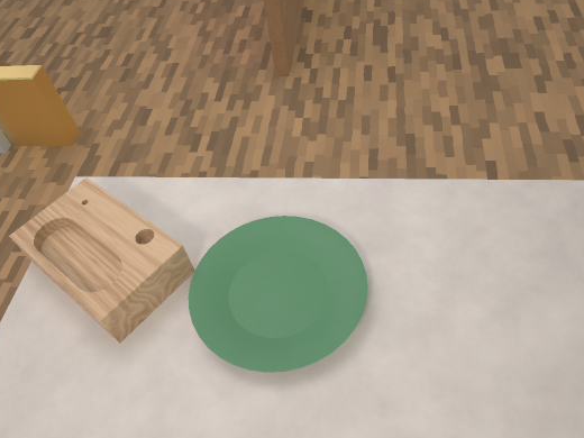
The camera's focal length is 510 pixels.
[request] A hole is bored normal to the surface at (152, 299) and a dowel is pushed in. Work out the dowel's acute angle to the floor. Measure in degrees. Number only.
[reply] 0
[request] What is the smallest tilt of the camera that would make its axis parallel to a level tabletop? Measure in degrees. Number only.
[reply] 50
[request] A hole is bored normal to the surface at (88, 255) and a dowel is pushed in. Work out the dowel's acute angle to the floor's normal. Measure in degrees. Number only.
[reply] 0
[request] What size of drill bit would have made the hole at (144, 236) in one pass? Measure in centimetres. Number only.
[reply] 2.2
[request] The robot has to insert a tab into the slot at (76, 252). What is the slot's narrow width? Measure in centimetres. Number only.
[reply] 5.2
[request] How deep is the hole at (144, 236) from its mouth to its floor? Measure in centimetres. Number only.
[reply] 1.4
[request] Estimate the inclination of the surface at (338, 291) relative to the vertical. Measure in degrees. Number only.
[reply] 69
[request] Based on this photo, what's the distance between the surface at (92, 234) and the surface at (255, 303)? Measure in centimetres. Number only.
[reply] 20.6
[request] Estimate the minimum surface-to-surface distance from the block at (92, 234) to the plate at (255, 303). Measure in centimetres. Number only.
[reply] 0.9
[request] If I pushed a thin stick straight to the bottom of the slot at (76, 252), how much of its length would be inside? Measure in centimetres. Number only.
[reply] 1.8
